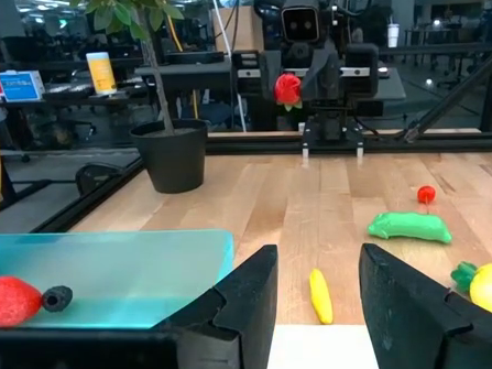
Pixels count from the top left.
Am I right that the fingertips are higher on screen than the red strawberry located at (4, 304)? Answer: yes
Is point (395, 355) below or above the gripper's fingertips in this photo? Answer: below
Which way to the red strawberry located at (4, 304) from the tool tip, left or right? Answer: left
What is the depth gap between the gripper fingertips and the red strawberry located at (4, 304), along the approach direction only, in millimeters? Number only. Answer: 146
